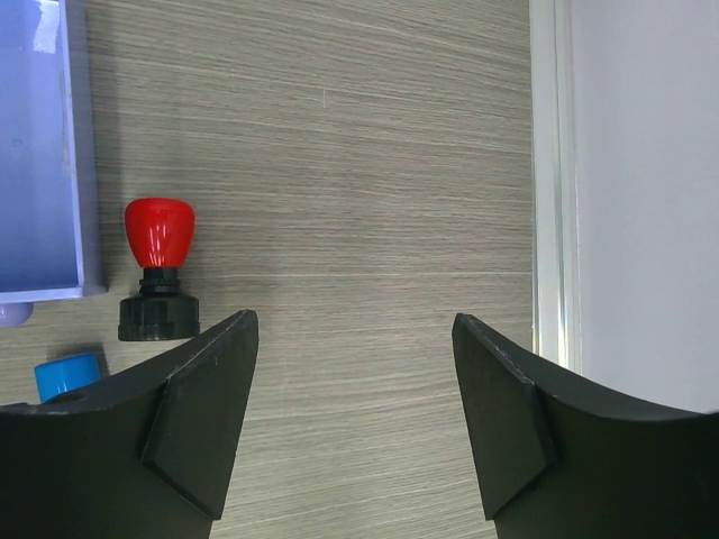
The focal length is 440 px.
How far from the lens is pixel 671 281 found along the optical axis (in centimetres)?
35.3

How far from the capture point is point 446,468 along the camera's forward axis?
0.323m

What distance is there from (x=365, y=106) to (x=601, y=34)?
26.2 centimetres

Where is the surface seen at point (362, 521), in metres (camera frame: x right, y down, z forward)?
(0.001, 0.173, 0.299)

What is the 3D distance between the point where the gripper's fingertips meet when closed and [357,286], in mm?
153

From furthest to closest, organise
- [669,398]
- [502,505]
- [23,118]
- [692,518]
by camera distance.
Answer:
[669,398], [23,118], [502,505], [692,518]

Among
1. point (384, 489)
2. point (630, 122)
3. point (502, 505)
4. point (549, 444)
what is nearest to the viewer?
point (549, 444)

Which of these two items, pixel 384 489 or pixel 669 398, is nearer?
pixel 384 489

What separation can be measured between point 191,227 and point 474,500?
0.282 meters

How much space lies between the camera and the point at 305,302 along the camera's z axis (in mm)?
289

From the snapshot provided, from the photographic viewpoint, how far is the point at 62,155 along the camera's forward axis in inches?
9.46

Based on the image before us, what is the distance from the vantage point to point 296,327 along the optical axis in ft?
0.939

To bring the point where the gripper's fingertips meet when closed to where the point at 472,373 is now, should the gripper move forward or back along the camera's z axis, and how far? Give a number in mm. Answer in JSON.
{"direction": "back", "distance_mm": 26}

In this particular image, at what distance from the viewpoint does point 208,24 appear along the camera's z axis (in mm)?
271

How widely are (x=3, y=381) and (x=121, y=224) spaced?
0.101m

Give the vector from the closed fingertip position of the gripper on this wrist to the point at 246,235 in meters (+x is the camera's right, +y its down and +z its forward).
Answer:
(-0.069, -0.039, 0.127)

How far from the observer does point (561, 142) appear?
0.398m

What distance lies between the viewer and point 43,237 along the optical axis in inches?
9.31

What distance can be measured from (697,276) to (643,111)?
146 millimetres

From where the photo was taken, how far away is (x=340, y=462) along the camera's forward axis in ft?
0.967

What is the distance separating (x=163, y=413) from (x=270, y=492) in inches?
9.06

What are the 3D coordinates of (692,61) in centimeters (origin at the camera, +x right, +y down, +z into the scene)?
(25.4, -15.9, 33.4)

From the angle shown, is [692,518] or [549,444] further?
[549,444]

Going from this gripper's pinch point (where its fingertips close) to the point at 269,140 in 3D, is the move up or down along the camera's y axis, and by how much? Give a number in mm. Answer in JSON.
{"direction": "up", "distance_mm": 101}

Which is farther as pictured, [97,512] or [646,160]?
[646,160]

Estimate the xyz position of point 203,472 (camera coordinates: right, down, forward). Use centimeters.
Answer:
(-3.6, 4.6, 10.0)

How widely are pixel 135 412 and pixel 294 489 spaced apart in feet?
0.802
